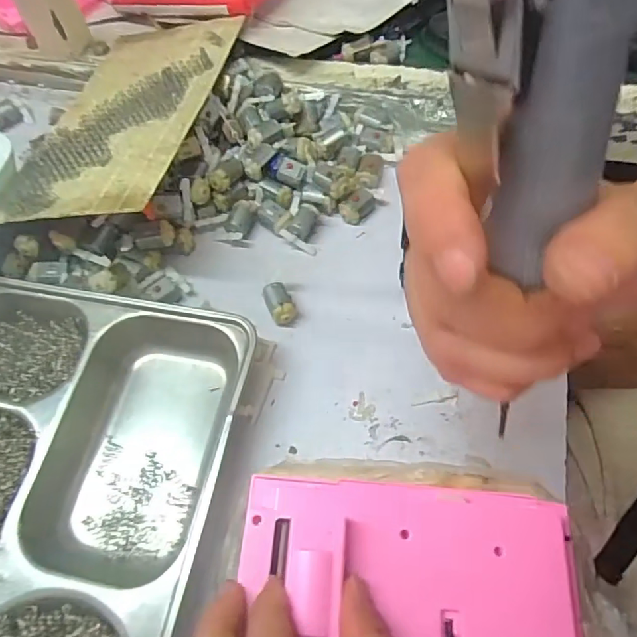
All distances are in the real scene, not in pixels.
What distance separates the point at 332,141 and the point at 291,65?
0.108 meters

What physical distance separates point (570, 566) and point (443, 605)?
0.070 meters

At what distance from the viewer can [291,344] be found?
14.57 inches

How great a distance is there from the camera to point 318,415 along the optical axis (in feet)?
1.130

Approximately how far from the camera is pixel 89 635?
0.270 metres

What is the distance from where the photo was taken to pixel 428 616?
0.754 ft

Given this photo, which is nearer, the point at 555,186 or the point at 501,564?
the point at 555,186

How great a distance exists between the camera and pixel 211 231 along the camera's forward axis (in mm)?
416

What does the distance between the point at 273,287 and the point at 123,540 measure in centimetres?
18.6

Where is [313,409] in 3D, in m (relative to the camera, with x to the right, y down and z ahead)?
(-0.003, 0.060, 0.346)

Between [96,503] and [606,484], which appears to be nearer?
[96,503]

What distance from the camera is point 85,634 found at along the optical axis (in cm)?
27.0

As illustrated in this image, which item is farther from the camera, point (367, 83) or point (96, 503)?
point (367, 83)

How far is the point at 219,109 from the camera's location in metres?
0.447

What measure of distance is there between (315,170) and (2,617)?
33.7 cm

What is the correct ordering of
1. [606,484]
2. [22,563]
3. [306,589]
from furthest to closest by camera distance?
1. [606,484]
2. [22,563]
3. [306,589]

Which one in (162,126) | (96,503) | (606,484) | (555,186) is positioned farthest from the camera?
(162,126)

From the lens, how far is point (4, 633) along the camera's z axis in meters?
0.266

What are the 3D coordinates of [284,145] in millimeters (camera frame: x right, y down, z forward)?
(-27, -139, 419)

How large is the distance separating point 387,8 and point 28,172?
1.249 ft

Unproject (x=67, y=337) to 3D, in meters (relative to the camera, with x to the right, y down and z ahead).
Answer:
(-0.177, 0.013, 0.366)

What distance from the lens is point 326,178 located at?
397 mm

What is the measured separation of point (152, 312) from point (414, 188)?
25.1cm
